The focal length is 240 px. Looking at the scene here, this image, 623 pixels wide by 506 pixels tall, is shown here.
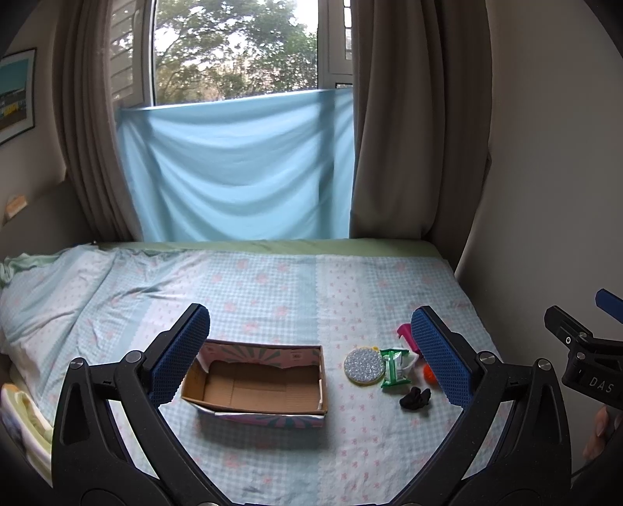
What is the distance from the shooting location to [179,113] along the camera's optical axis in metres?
0.923

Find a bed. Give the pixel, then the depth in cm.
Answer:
(273, 281), 83.1 cm

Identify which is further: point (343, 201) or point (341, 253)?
point (343, 201)

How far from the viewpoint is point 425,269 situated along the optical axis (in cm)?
84.9

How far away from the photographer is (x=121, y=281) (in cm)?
78.8

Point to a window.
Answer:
(234,50)

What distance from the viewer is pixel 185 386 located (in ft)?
1.326

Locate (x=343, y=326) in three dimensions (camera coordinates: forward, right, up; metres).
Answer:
(0.673, 0.092, -0.262)

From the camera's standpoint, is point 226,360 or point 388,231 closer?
point 226,360

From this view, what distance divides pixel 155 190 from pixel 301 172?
0.838 m

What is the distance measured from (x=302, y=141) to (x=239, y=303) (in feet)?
2.428

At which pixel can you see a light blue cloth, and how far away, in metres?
(237, 172), 1.098 metres

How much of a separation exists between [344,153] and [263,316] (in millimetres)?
781

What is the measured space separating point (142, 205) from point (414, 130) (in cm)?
145.4

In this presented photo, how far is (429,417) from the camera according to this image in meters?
0.406

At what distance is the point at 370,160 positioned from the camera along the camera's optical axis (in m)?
0.859

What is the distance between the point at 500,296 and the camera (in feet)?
2.307

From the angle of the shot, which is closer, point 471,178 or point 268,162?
point 471,178

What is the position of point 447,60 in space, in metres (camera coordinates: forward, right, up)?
(0.610, 0.511, 0.671)

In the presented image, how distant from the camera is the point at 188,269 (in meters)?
0.874
